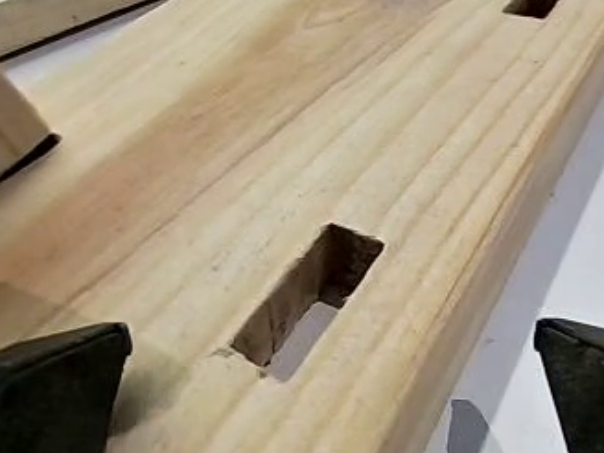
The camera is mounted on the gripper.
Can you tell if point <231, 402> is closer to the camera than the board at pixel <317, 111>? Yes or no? Yes
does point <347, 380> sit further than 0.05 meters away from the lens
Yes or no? Yes
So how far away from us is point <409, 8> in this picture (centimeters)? 19.1
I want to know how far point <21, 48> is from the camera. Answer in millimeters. 262
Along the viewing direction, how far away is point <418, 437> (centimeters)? 10.8
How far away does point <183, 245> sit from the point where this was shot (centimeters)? 12.1
